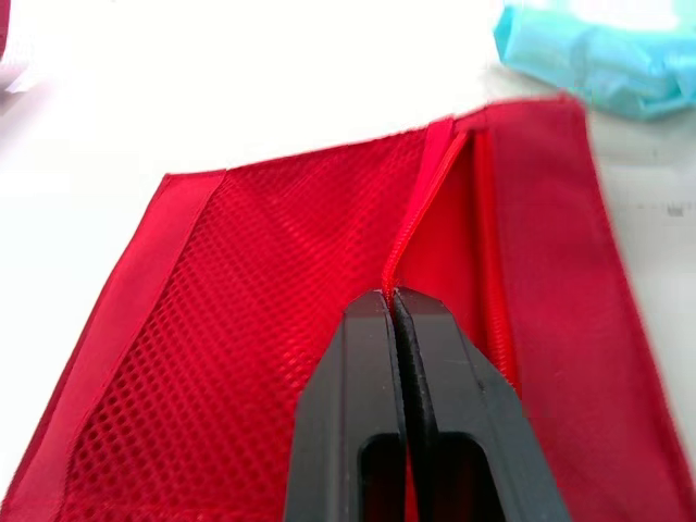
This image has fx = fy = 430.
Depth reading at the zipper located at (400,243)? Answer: 0.122m
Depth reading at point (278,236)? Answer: 0.150m
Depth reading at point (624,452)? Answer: 0.088m
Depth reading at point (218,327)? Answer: 0.132m
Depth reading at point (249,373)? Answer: 0.120m
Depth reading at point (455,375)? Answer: 0.065m
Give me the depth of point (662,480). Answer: 0.086m
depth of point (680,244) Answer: 0.124m
